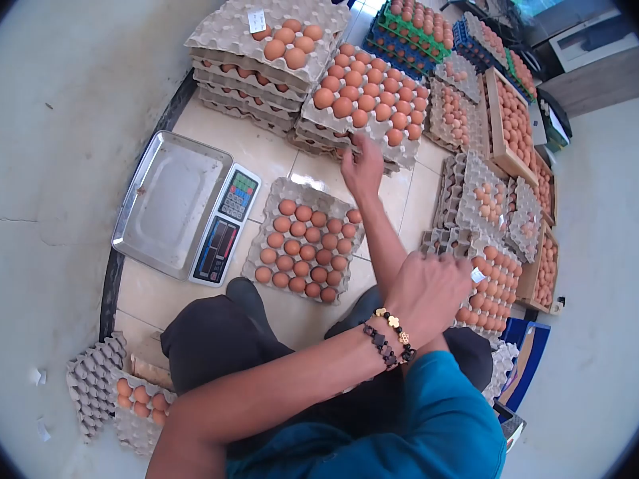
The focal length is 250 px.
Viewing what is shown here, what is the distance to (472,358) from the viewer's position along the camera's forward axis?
0.32 m

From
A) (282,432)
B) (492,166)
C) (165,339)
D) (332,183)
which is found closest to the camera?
(165,339)

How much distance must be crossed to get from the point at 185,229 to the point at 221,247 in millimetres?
109

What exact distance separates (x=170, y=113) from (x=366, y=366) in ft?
2.42

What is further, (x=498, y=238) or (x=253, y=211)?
(x=498, y=238)

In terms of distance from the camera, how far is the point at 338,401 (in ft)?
1.54

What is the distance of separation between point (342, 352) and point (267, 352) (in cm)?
10.7

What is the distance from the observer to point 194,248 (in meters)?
0.52

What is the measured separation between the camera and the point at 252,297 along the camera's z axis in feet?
2.00

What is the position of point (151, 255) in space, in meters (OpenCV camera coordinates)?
(-0.398, 0.041, 0.485)

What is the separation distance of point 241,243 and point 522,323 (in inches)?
48.16

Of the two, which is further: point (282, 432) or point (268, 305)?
point (268, 305)

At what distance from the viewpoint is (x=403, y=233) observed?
0.81 m

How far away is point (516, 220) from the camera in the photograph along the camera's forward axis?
777 mm

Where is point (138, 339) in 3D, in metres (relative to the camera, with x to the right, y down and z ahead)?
(-0.555, 0.314, 0.558)

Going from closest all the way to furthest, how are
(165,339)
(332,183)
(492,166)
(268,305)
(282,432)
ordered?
1. (165,339)
2. (282,432)
3. (268,305)
4. (332,183)
5. (492,166)

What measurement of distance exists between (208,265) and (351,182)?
0.40m

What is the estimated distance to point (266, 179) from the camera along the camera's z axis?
67.3 cm

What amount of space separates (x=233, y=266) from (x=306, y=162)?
37.2 cm

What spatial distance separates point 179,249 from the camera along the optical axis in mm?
513

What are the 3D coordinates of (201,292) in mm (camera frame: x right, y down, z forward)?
(-322, 147, 608)

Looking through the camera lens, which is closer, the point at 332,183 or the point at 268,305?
the point at 268,305

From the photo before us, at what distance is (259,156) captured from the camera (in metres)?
0.67
